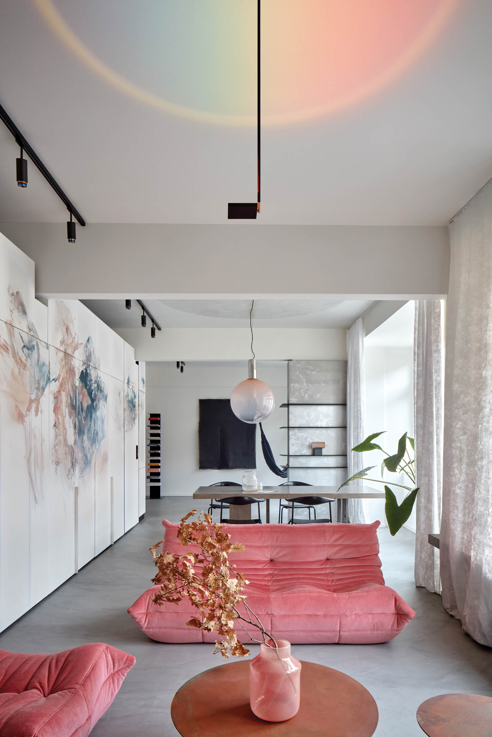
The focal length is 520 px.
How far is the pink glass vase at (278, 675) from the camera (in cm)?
171.7
